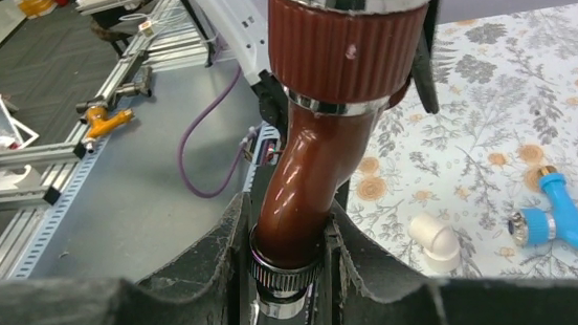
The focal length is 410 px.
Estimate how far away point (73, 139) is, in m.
0.825
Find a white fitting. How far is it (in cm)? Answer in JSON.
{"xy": [435, 235], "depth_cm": 41.6}
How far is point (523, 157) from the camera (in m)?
0.506
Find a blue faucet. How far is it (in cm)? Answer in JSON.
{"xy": [532, 226], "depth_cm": 41.2}
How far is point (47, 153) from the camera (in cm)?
80.2
